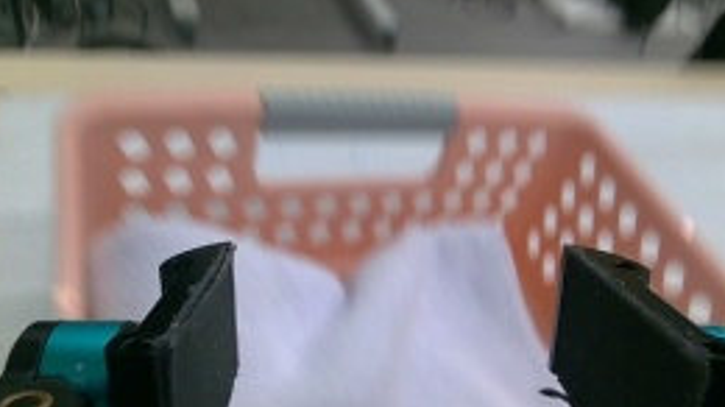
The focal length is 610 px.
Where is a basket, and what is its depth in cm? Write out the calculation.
Position in the image: (154, 151)
Edge pixels: (63, 196), (692, 229)
Size in the image = √((692 − 63)² + (229 − 196)²) = 630 px
Physical size ≈ 21.6 cm
Distance from the camera = focal length × physical size / size in the image = 610 × 21.6 / 630 = 20.9 cm
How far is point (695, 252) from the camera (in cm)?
21.4
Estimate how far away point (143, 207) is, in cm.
22.2
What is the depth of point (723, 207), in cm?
39.6
